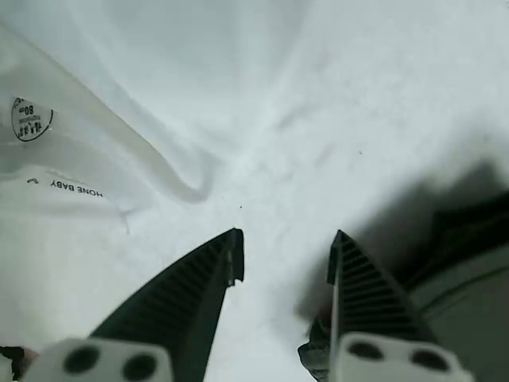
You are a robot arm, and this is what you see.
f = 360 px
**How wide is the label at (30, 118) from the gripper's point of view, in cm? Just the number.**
1.8

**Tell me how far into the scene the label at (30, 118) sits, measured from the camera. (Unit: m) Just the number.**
0.177

